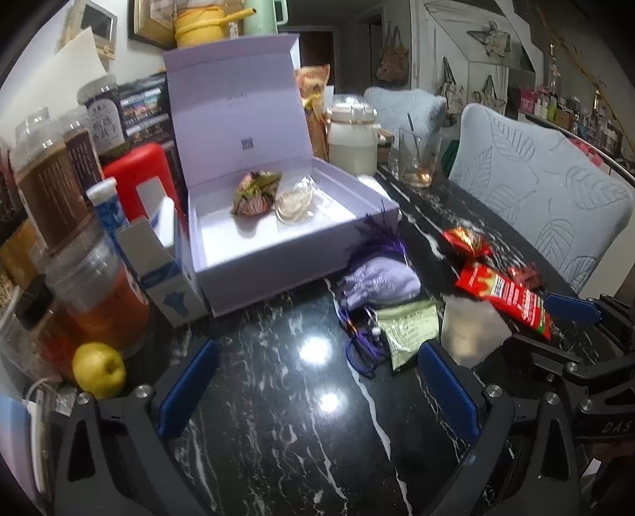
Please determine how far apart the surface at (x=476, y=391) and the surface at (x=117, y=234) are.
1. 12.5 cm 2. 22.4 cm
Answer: 2
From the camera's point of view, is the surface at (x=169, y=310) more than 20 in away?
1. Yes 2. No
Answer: 2
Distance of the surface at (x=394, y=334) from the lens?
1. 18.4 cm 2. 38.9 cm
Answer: 1
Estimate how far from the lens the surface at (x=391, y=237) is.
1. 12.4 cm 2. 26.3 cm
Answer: 2
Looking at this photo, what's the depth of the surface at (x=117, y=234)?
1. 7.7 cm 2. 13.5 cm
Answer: 2
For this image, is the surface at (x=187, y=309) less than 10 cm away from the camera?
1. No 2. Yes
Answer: 1
